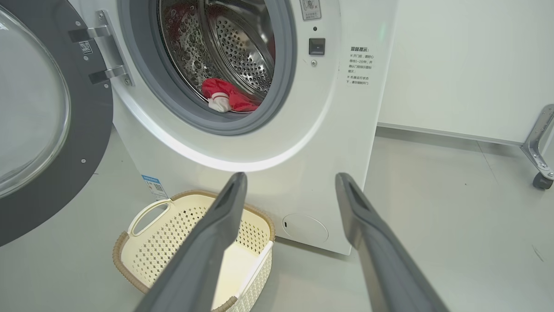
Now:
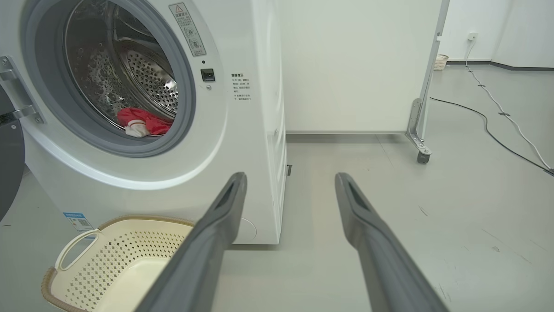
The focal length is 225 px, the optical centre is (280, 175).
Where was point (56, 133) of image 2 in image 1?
[144, 98]
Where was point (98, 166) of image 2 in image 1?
[178, 137]
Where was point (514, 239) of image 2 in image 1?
out of view
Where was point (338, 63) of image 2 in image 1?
[453, 45]
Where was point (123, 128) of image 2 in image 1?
[207, 100]
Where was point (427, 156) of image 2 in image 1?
[549, 181]
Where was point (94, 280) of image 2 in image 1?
[160, 248]
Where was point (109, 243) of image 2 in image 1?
[179, 215]
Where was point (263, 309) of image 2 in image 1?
out of view
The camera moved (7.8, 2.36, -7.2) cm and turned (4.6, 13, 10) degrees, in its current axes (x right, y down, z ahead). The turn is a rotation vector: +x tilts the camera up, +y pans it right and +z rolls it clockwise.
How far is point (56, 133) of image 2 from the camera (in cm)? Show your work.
In image 1: (144, 98)
Lens distortion: too large to triangulate
Estimated depth ≈ 48.3 cm
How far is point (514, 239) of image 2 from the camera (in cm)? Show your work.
In image 1: out of view, so can't triangulate
Estimated depth ≈ 61.2 cm
